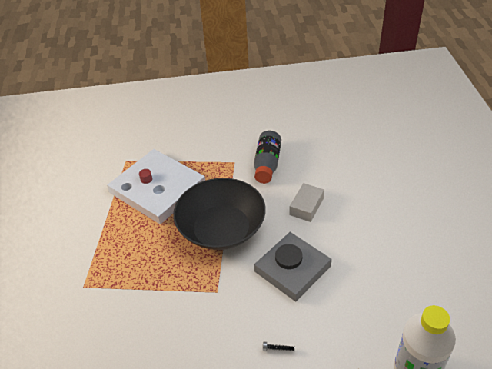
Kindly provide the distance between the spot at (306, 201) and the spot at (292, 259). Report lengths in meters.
0.123 meters
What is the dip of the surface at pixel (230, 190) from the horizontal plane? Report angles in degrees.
56 deg
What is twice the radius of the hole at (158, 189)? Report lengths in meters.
0.021 meters
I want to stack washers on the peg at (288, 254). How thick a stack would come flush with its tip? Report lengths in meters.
0.009 meters
